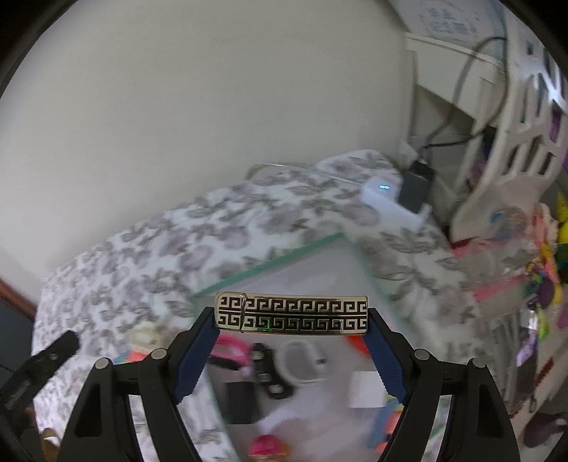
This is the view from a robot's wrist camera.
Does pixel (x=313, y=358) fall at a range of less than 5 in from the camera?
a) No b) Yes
a) No

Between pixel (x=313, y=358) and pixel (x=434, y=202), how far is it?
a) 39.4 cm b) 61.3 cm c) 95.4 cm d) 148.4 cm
a) 39.4 cm

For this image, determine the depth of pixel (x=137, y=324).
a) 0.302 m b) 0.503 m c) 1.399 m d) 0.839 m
a) 0.302 m

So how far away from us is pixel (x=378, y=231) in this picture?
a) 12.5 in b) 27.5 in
a) 12.5 in

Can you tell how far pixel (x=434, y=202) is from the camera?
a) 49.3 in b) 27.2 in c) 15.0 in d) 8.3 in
c) 15.0 in

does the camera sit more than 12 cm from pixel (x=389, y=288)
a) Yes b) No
a) Yes

